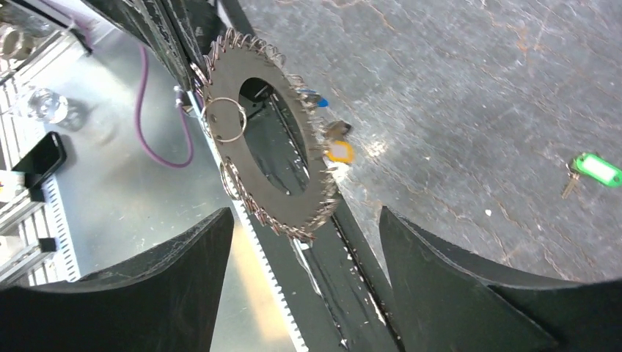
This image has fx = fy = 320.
Say how far the tool tip is from the green key. [millimetres]
Roughly 381mm.
